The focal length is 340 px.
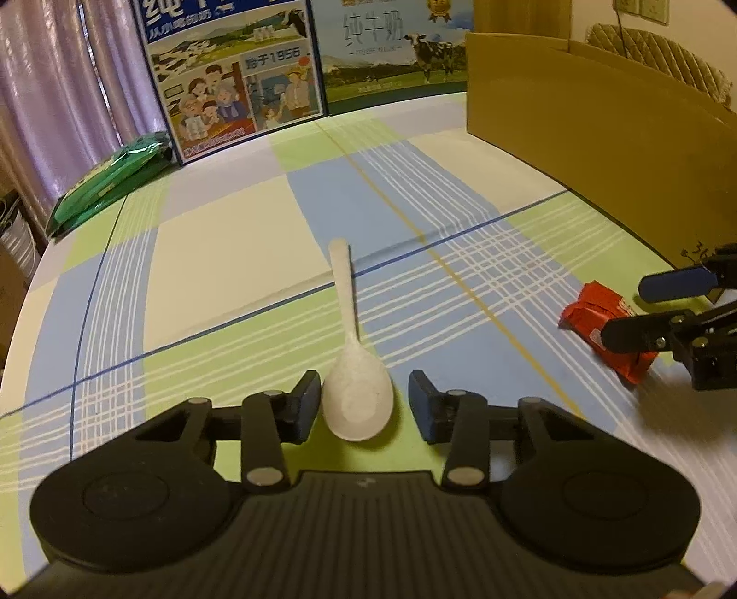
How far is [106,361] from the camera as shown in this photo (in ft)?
0.64

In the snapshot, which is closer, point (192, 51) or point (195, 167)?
point (192, 51)

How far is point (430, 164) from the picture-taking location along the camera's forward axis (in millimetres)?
327

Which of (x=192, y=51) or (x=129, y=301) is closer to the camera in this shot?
(x=129, y=301)

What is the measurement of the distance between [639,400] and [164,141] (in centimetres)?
55.3

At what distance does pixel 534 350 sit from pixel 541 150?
0.733ft

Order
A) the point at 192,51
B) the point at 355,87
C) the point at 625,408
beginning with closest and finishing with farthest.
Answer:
the point at 625,408 → the point at 192,51 → the point at 355,87

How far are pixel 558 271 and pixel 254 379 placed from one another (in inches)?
8.24

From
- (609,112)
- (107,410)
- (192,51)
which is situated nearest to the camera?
(107,410)

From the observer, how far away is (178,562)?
34 mm

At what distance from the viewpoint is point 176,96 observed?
13.33 inches

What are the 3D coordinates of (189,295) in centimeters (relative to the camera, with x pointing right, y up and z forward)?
(-13.2, 0.0, 23.3)

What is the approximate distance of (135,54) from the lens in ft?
2.65

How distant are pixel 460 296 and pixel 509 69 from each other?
24.6 centimetres

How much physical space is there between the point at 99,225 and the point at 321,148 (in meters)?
0.30

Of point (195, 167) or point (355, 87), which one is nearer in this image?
point (195, 167)

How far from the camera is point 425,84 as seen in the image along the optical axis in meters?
0.47

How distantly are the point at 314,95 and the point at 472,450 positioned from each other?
48.9 cm

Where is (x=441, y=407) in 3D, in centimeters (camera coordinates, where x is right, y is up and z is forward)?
(2.5, -3.7, 10.7)

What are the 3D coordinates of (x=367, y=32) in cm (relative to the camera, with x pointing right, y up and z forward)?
(0.2, 37.2, 38.4)

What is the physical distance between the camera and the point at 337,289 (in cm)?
22.0

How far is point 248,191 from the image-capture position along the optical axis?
32.7cm

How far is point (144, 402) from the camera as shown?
174 millimetres
